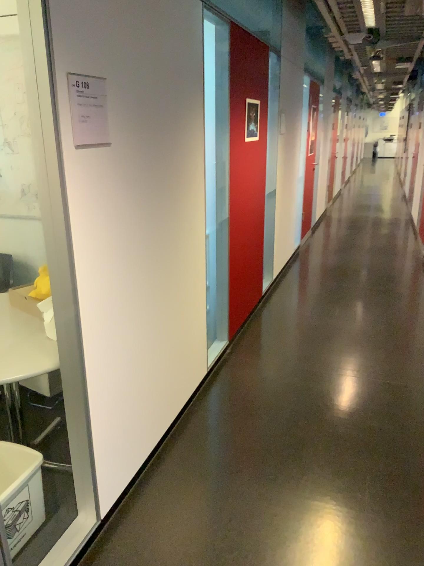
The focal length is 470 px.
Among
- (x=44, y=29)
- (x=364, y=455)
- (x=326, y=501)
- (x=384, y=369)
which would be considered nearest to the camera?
(x=44, y=29)

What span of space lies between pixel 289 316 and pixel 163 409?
193 cm

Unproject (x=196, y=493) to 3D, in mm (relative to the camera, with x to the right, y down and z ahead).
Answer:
(-65, 959, 2086)

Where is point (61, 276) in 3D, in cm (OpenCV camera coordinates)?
(-49, 0, 156)

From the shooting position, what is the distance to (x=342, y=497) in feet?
6.72

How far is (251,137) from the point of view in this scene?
353cm

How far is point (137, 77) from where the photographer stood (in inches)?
71.7

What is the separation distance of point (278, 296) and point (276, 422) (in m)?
2.05

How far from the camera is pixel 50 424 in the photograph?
2549 millimetres

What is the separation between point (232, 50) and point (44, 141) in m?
2.03

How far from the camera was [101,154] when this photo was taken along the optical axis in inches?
64.3

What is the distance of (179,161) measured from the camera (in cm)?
229

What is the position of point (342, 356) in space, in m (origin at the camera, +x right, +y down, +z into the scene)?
(0.93, 0.56, 3.33)

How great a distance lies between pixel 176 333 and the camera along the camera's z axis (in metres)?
2.47

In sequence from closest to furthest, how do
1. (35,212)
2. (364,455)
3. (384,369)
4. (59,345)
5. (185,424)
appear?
1. (59,345)
2. (364,455)
3. (185,424)
4. (35,212)
5. (384,369)

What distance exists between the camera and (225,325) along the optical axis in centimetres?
340

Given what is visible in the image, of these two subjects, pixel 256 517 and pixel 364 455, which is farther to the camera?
pixel 364 455

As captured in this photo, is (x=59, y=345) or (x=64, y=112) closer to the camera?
(x=64, y=112)

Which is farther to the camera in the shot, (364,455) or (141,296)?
(364,455)

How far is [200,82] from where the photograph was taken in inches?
100

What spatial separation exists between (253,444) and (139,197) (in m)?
1.38

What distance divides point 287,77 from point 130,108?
353cm

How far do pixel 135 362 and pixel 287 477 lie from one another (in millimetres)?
894
